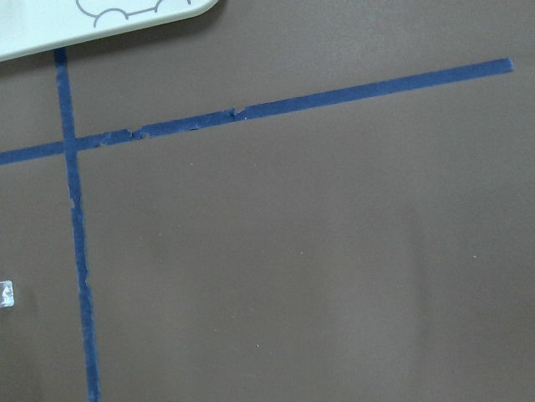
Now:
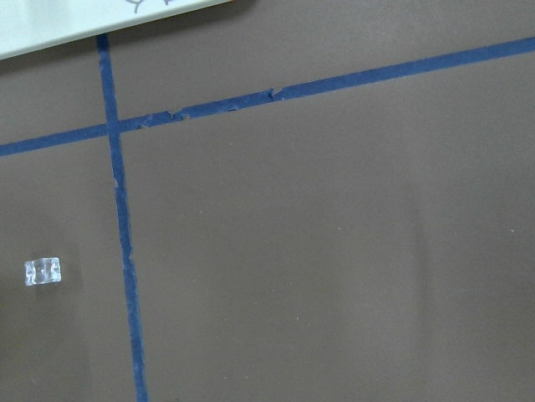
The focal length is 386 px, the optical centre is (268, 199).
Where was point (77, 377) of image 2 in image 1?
out of view
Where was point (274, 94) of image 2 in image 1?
[236, 113]
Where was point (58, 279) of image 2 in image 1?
[11, 303]
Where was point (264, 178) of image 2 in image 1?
[226, 200]
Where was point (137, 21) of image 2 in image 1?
[96, 35]
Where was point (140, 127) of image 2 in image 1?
[98, 145]
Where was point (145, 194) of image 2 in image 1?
[102, 216]
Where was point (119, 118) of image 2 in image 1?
[77, 136]
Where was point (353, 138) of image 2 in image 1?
[316, 160]
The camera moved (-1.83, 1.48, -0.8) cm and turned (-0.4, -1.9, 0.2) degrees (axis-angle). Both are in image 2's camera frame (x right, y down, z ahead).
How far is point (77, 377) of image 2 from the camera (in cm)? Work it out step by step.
In image 1: out of view, so can't triangulate
Depth ≈ 30.3 cm
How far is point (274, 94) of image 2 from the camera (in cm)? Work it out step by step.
In image 1: (236, 113)
Lens distortion: small
Corrected for the turn = (236, 113) rotated by (0.4, 1.9, -0.2) degrees = (249, 110)
Disparity in x = 249 - 274 = -25 px
Pixels from centre = 249 - 268 = -19 px
Depth = (focal length × move right - pixels from centre × move ahead) / disparity = (386 × (-1.83) - (-19) × (-0.8)) / (-25) = (-706.38 - 15.2) / (-25) = -721.58 / (-25) = 28.9 cm
